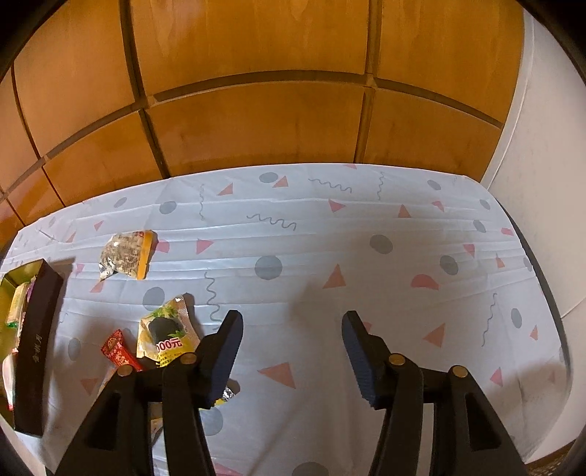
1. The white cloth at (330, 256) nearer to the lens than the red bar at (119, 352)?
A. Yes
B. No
B
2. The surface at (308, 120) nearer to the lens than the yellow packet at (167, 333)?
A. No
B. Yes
A
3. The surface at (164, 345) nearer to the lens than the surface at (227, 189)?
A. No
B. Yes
B
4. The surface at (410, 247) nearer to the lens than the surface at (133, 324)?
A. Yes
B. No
B
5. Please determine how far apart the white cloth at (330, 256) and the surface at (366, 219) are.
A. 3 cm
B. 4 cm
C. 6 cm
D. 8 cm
D
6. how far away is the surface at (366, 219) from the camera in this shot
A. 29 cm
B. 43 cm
A
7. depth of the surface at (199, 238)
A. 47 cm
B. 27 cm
B
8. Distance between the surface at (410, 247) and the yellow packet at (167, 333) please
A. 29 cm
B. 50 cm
A
